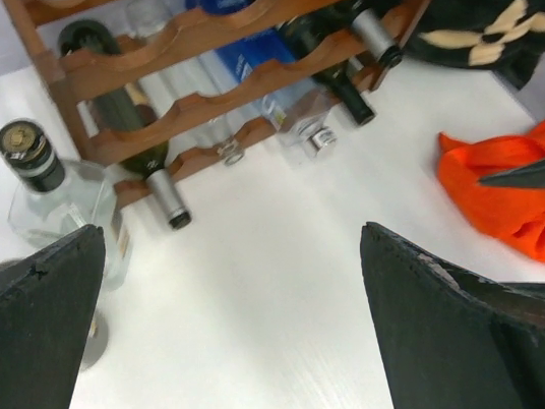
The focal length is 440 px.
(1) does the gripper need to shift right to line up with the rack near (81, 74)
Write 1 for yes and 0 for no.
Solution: 0
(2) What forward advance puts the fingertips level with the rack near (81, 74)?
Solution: around 18.1 cm
